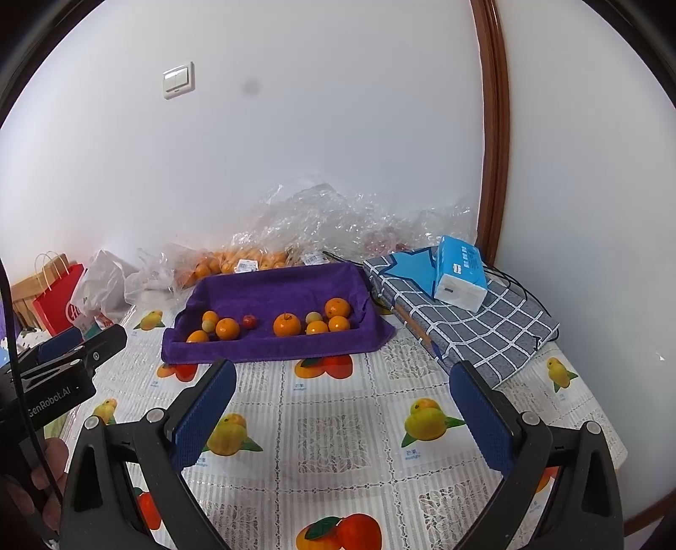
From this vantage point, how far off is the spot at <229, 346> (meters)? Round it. roughly 0.35 m
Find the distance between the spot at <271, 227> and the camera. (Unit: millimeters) roughly 609 mm
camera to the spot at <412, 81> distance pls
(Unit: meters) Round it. roughly 0.47 m
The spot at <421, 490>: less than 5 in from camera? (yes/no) no
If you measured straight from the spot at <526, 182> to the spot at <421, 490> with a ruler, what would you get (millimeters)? roughly 661 mm
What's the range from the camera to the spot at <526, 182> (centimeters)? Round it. roughly 48 cm
